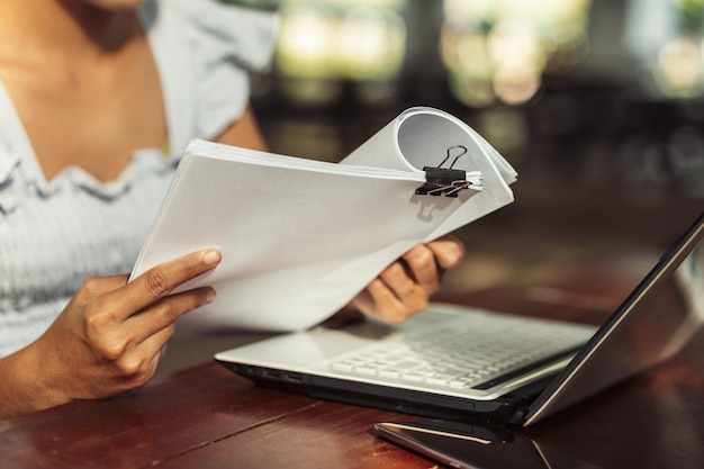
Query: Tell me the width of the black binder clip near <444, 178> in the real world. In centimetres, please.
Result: 2.9 centimetres.
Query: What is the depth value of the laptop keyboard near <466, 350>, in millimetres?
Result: 1242 millimetres.
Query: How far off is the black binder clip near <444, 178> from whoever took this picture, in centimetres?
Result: 107.8 centimetres.
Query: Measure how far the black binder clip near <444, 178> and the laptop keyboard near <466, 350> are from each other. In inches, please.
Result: 8.8 inches.
